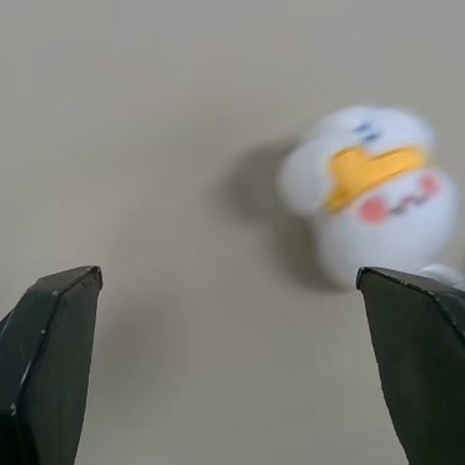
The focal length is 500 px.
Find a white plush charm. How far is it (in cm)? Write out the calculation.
Pixel: (361, 176)
Opposite edges: (312, 224), (440, 171)
Apparent size = sqrt((440 - 312)^2 + (224 - 171)^2) = 139 px
Physical size ≈ 4.8 cm
Distance from the camera = focal length * physical size / apparent size = 500 * 4.8 / 139 = 17.3 cm
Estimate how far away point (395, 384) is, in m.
0.09
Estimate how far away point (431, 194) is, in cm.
16.8
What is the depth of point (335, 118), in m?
0.19
